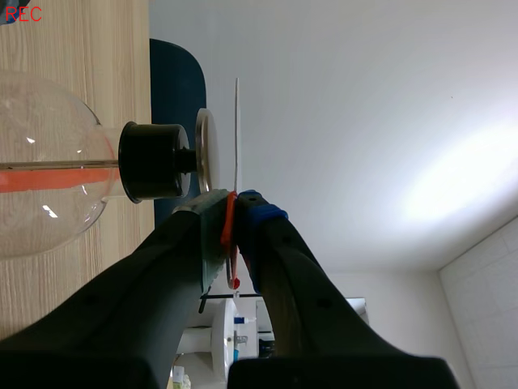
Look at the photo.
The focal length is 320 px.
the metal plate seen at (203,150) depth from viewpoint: 136 mm
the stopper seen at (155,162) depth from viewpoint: 141 mm
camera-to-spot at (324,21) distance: 921 mm
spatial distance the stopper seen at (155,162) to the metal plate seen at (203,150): 24 mm
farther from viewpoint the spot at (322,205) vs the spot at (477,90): the spot at (322,205)
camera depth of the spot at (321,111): 1206 mm
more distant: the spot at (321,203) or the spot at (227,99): the spot at (321,203)
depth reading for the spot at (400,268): 2628 mm
